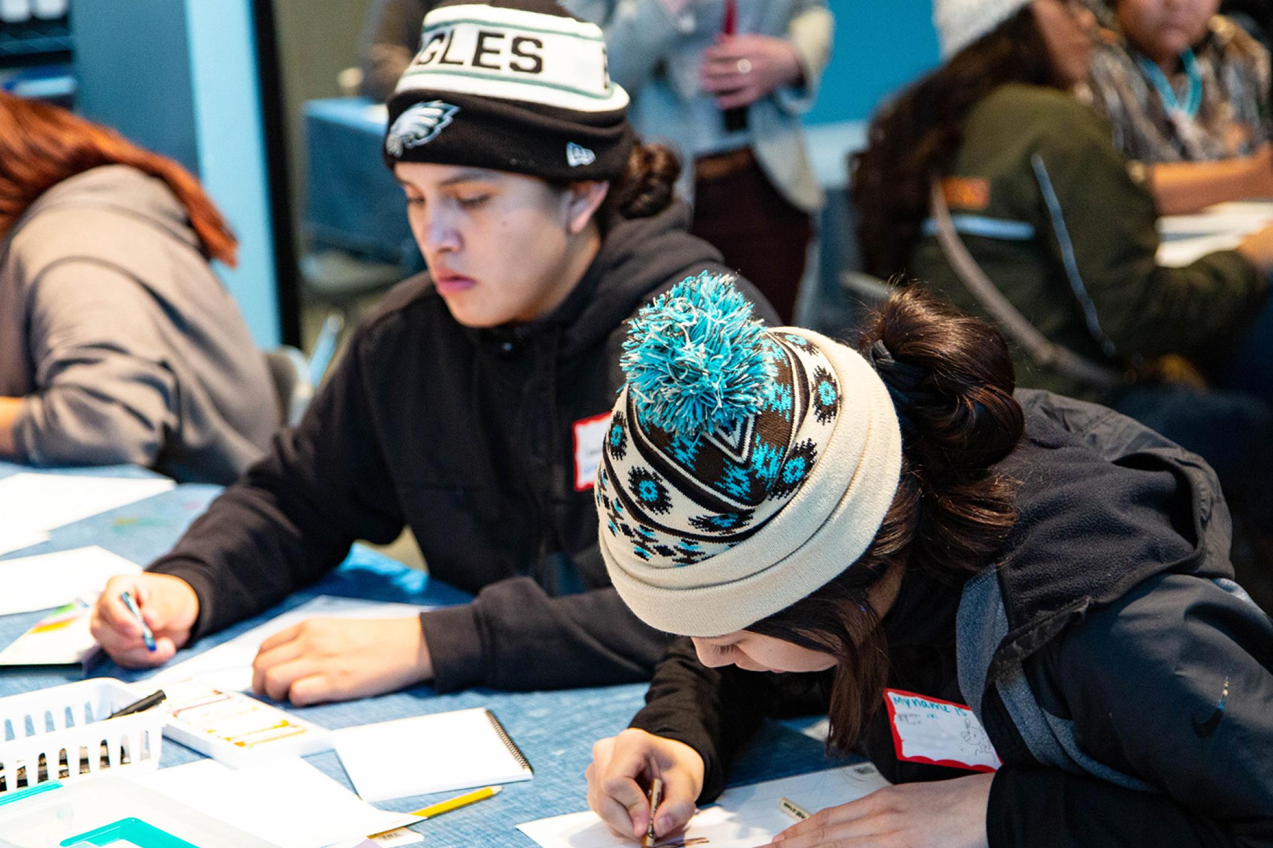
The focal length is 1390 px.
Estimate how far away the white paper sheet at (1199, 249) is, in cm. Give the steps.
Edges: (1156, 254), (1241, 242)
Real size ≈ 18.8 cm
Apparent size = √((1241 − 1156)² + (254 − 242)²) = 86 px
Depth = focal length × real size / apparent size = 1390 × 18.8 / 86 = 303.9 cm
